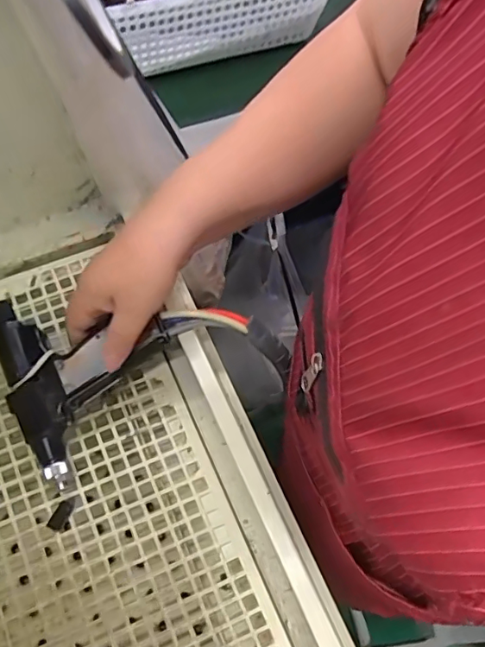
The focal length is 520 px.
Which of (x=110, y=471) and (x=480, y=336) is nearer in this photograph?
(x=480, y=336)

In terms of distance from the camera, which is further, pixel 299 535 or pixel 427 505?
pixel 299 535

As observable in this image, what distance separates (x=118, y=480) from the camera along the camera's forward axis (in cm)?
39.6

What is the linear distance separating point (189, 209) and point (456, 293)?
201mm

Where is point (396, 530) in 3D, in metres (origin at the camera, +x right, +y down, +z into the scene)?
(0.066, 0.089, 0.212)

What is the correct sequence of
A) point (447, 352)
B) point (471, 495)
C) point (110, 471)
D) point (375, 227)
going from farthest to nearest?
point (110, 471) → point (375, 227) → point (447, 352) → point (471, 495)

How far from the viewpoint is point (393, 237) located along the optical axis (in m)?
0.25

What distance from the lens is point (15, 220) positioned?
490 mm

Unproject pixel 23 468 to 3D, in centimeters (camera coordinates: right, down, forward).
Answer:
(-17.4, 11.6, 39.5)

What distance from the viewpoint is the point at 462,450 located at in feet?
0.65

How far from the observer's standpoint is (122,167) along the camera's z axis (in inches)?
16.50

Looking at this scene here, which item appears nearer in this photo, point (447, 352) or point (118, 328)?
point (447, 352)

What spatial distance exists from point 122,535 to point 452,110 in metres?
0.34

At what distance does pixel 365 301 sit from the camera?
0.25 meters

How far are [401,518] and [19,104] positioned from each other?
0.39 metres

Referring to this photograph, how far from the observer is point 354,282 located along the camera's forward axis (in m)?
0.26

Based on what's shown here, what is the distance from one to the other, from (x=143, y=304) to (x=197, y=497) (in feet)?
0.51

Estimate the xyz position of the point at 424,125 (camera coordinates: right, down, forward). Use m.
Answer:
(0.080, -0.085, 0.241)

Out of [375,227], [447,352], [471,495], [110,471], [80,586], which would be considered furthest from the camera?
[110,471]

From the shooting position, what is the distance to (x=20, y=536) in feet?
1.22

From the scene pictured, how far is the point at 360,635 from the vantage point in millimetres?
939

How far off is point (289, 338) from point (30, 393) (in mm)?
437

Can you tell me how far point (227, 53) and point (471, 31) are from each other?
0.52m
